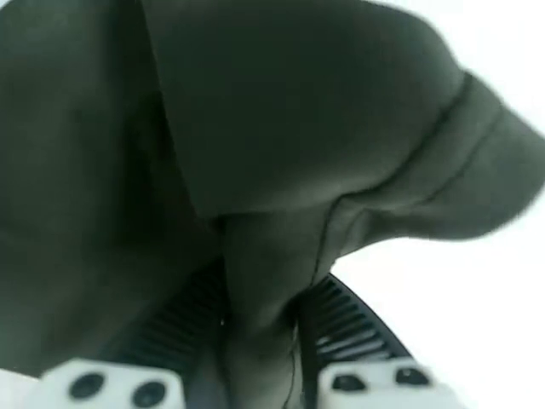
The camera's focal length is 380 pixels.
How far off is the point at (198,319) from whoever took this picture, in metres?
Around 0.096 m.
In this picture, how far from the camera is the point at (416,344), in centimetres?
The depth is 24.2 cm.
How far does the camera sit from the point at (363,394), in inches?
About 2.8 in.
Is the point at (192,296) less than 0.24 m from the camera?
yes
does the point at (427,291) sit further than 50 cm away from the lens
no
